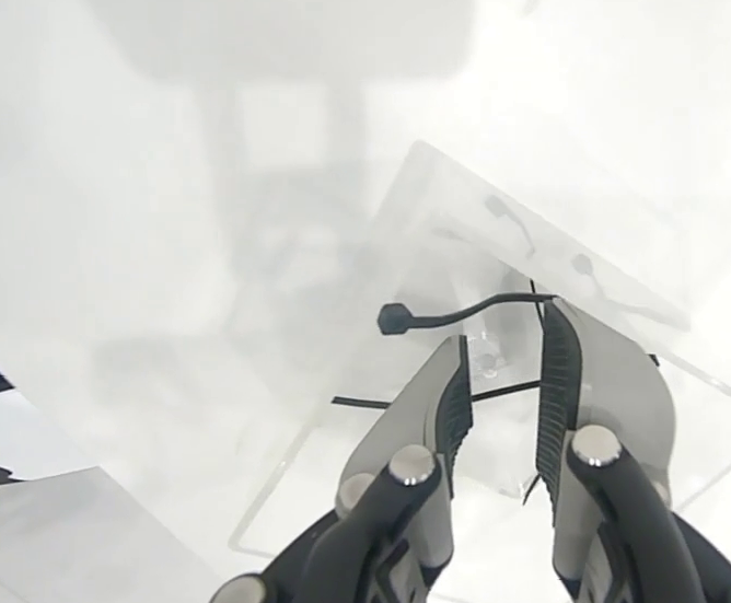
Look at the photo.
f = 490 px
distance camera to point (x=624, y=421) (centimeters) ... 8.3
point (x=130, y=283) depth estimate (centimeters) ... 14.2
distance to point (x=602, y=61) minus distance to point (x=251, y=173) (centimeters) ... -2.5
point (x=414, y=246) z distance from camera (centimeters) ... 12.6
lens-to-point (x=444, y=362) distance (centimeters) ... 11.1
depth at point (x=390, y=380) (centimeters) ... 14.7
